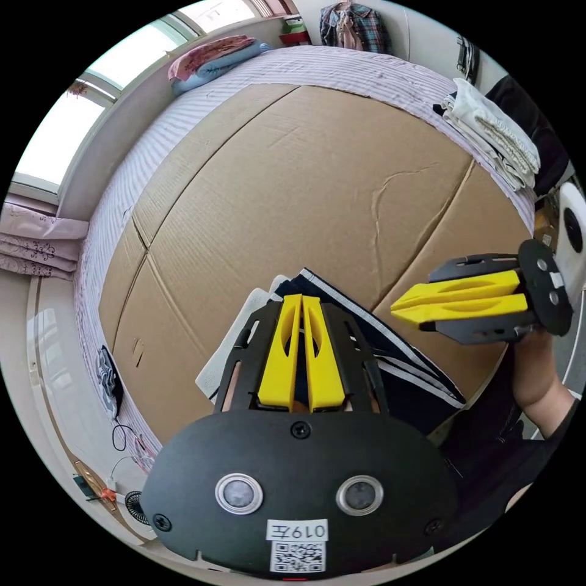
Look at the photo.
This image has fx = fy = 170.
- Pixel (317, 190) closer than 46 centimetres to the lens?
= yes
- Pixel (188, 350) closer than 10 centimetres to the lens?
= no
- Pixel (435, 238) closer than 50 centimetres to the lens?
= yes
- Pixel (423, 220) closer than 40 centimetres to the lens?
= yes
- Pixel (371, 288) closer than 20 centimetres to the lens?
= no
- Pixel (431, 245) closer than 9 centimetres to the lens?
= no
